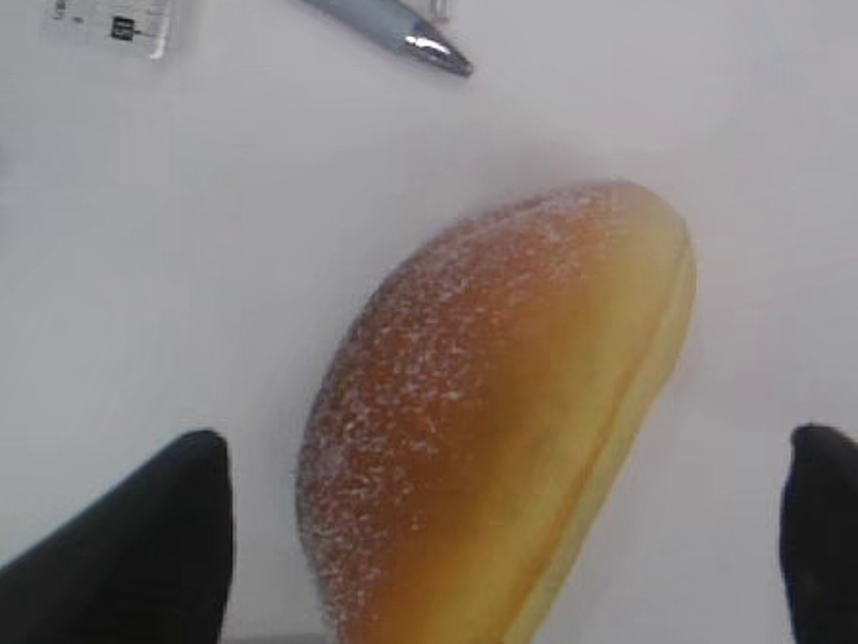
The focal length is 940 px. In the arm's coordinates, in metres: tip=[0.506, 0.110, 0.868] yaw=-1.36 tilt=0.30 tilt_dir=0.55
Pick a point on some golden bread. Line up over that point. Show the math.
Golden bread: pixel (491, 431)
Where the gripper would land: (531, 402)
Offset right in the image ≈ -0.007 m
Offset up in the image ≈ -0.006 m
Image right, in the arm's axes = (cos(yaw), sin(yaw)) = (cos(-1.36), sin(-1.36)) = (0.209, -0.978)
Image up, in the arm's axes = (-sin(yaw), cos(yaw)) = (0.978, 0.209)
Move = offset right × image right + offset up × image up = -0.007 × (0.209, -0.978) + (-0.006) × (0.978, 0.209) = (-0.007, 0.006) m
Goal = tip + move = (0.506, 0.110) + (-0.007, 0.006) = (0.499, 0.116) m
Length of the move = √((-0.007)² + 0.006²) = 0.009 m
Lined up to begin with (within 0.02 m)? 0.009 < 0.02, so yes
